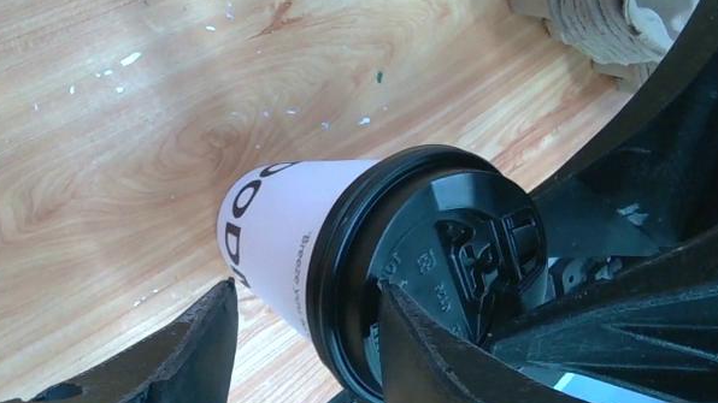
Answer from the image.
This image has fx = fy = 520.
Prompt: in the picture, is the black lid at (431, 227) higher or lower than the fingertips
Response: higher

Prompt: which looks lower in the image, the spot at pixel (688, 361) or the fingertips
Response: the spot at pixel (688, 361)

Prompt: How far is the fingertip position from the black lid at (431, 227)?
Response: 4.2 centimeters

